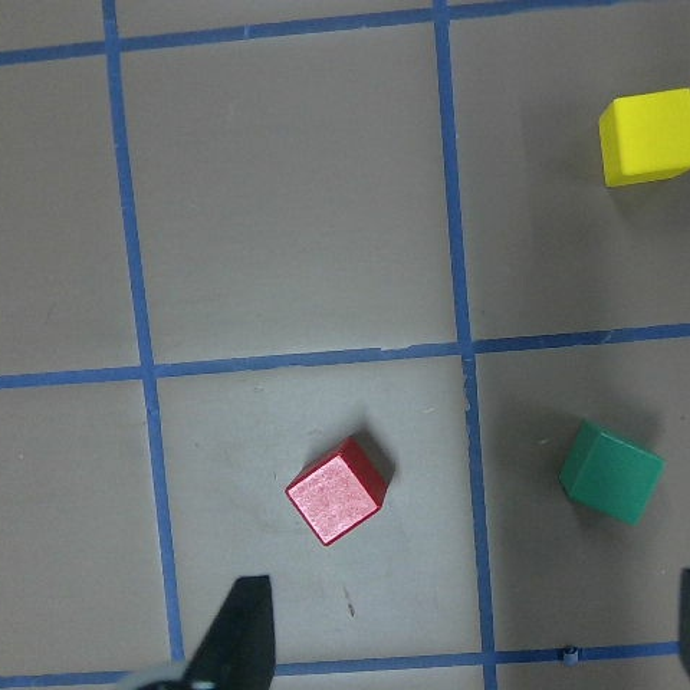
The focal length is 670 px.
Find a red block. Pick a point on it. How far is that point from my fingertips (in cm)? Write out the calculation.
Where the fingertips would meet: at (471, 586), depth ≈ 16.0 cm
Red block: at (337, 492), depth ≈ 45.0 cm
Ahead = object depth − fingertip depth = 45.0 − 16.0 = 29.0 cm
Right of the fingertips ≈ -6.8 cm
Down from the fingertips ≈ 4.0 cm
Distance = √(ahead² + right² + down²) = √(29.0² + (-6.8)² + 4.0²) = 30.1 cm
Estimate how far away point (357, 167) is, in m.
0.484
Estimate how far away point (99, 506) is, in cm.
51.1
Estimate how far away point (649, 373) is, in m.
0.488
